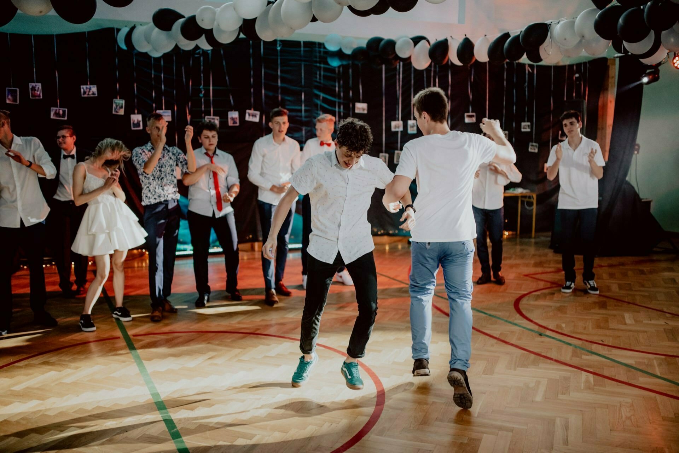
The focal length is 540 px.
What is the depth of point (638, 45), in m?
5.086
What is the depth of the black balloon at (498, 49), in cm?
625.0
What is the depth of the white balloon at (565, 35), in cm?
540.6
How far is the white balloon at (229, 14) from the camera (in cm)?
514.1
